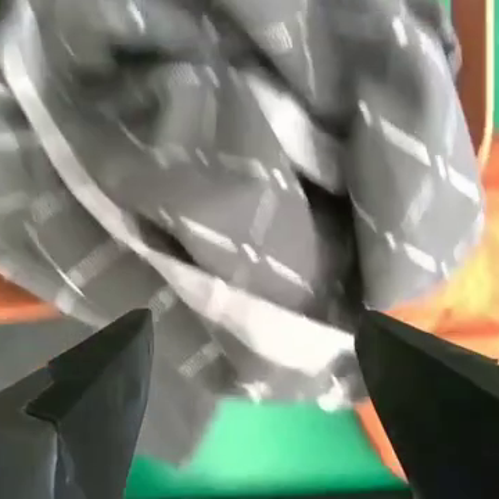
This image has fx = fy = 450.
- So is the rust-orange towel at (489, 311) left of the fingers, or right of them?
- right
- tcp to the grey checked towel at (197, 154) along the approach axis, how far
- roughly 7.8 centimeters
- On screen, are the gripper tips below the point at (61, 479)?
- no
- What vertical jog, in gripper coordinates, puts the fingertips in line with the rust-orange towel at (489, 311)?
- 9.6 centimeters down
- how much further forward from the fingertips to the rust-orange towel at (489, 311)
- roughly 19.1 centimeters
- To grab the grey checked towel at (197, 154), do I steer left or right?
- left
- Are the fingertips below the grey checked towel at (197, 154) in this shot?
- yes
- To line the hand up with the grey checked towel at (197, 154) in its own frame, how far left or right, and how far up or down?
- 2.0 centimeters to the left; 3.0 centimeters up
